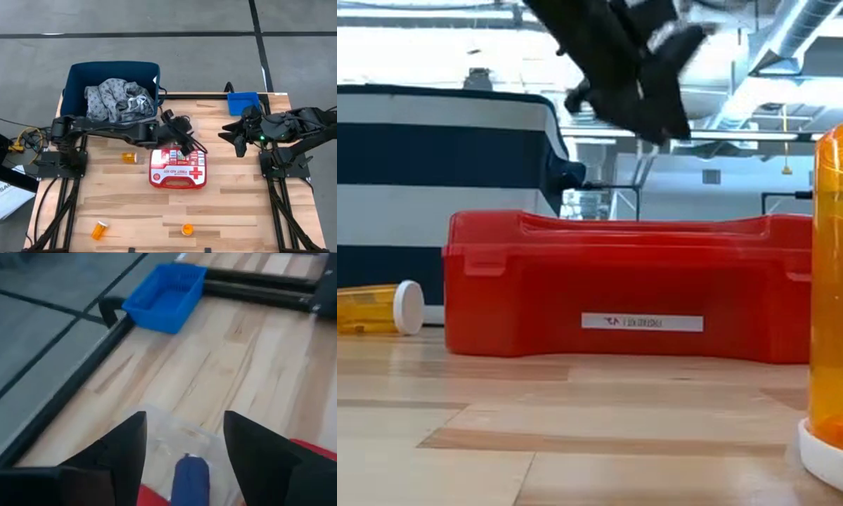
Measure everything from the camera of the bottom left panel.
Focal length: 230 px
lens-to-dark blue cylinder @ [190, 478] distance	9 in
distance camera to point [37, 329]	78 in
camera-to-point [102, 278] distance	91 in
camera depth of point [15, 269]	115 in
est. distance point [37, 329] to the dark blue cylinder @ [190, 478]	86 in
